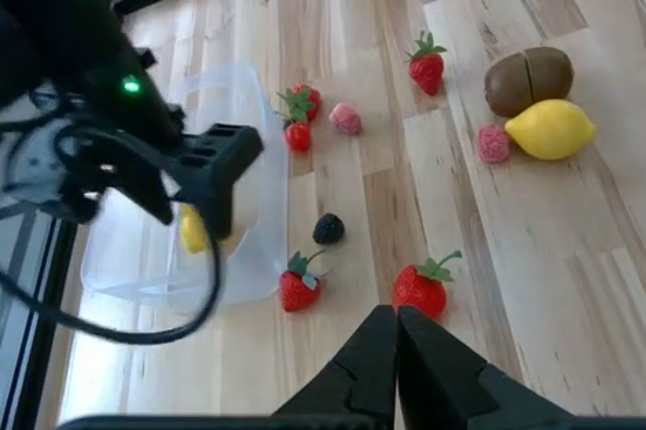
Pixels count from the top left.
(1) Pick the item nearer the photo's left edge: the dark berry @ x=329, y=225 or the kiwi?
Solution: the dark berry
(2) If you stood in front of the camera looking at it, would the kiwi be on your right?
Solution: no
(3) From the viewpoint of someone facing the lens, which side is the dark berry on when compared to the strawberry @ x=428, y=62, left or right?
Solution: right
